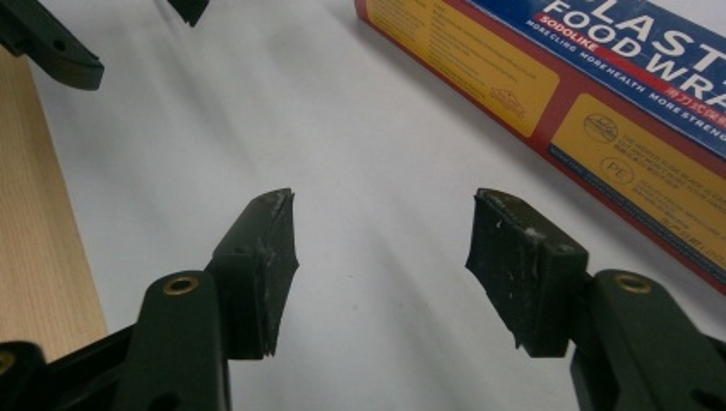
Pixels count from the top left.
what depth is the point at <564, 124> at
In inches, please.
6.2 inches
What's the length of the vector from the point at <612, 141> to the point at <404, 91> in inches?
4.1 inches
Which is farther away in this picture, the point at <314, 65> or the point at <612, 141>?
The point at <314, 65>
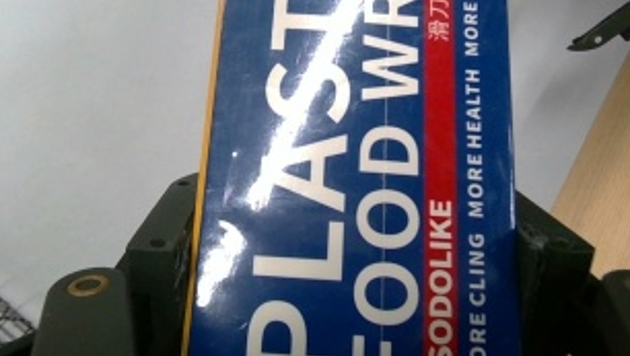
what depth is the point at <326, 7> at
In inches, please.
3.2 inches
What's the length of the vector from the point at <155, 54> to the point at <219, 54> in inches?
7.0 inches
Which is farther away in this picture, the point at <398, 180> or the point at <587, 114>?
The point at <587, 114>
